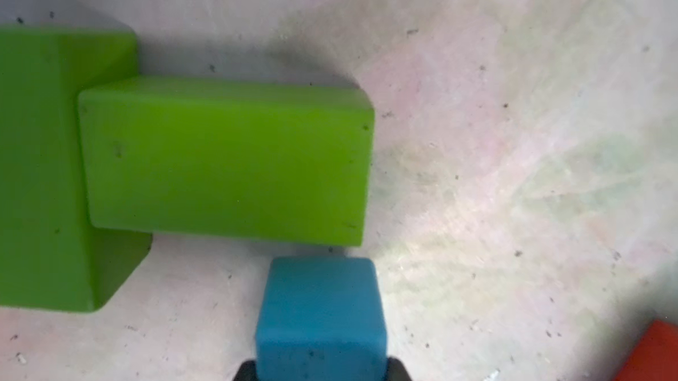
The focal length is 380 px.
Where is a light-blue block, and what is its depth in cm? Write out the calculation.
Position in the image: (323, 325)
Edge pixels: (256, 361), (386, 361)
Size in pixels = 386 - 256 = 130 px
Actual size ≈ 2.8 cm
Distance = focal length × actual size / size in pixels = 380 × 2.8 / 130 = 8.2 cm
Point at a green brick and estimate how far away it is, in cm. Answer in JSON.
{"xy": [208, 156], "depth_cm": 8.0}
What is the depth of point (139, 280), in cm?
12.0
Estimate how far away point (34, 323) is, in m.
0.126
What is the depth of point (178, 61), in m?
0.101
